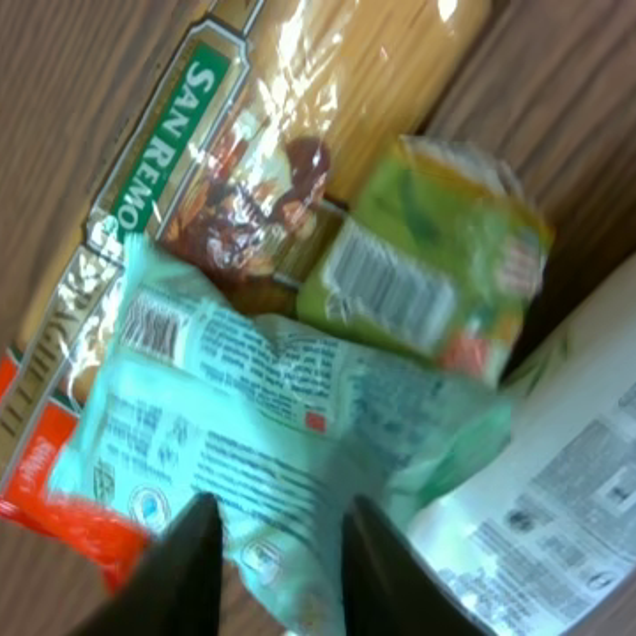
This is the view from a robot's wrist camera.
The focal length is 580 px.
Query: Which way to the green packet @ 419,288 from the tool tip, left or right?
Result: Right
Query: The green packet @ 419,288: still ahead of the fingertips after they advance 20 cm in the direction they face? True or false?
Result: False
